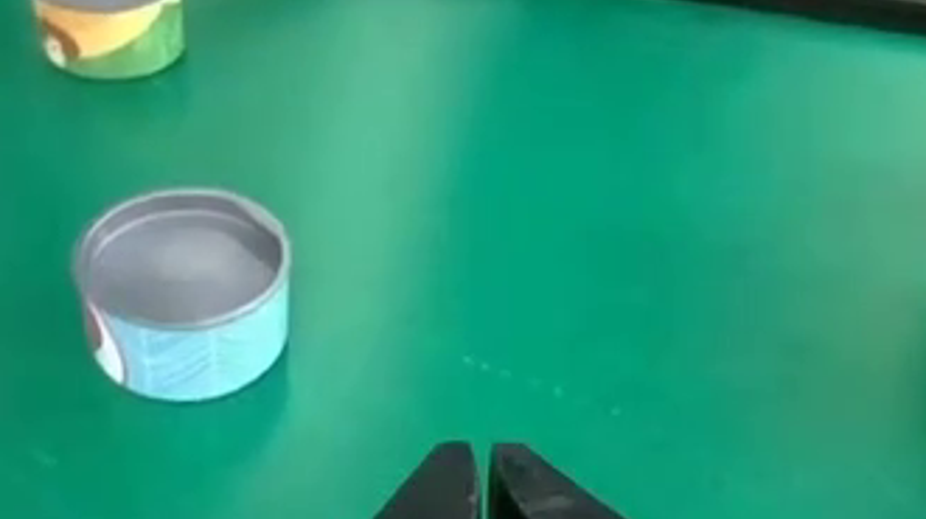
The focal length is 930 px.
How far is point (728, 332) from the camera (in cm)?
32.1
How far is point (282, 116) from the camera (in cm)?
38.6
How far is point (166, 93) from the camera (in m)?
0.389
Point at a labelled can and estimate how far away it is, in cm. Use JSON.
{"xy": [183, 259], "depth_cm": 28.0}
